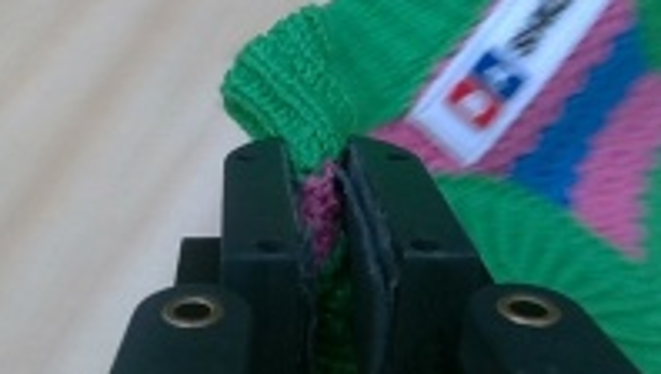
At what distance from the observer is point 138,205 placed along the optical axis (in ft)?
0.69

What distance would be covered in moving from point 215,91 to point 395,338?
159mm

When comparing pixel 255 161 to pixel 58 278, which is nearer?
pixel 255 161

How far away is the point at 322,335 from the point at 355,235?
1.5 cm

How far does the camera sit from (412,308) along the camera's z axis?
77 mm

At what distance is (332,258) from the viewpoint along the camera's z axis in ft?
0.33

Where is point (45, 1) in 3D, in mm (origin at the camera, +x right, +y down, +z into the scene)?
(-105, -68, 259)

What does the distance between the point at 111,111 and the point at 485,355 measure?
187 millimetres

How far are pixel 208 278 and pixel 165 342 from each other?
0.067 feet

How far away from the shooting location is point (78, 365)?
190 millimetres

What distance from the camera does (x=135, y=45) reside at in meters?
0.24

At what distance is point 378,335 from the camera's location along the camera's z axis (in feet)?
0.27

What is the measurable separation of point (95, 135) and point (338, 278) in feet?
0.49

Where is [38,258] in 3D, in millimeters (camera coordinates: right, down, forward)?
(-87, 21, 208)

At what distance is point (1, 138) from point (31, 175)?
0.02m

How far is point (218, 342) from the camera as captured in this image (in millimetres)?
67

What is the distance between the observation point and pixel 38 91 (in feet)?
0.78

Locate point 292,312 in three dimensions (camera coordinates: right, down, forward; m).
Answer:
(-0.004, 0.014, 0.079)

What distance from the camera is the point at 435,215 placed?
3.34 inches
